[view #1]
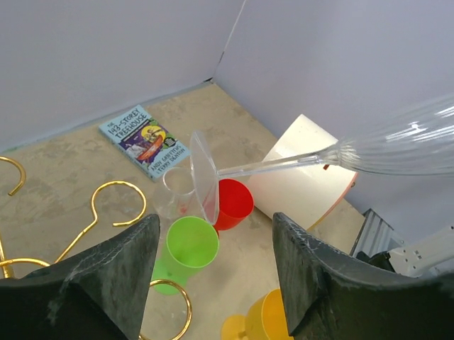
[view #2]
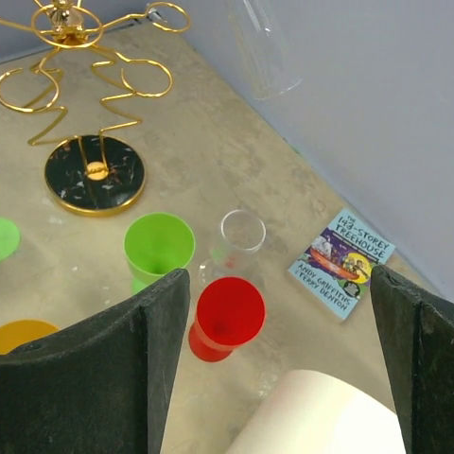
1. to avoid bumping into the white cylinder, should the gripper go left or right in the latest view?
Left.
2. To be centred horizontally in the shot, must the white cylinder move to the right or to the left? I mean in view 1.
Left.
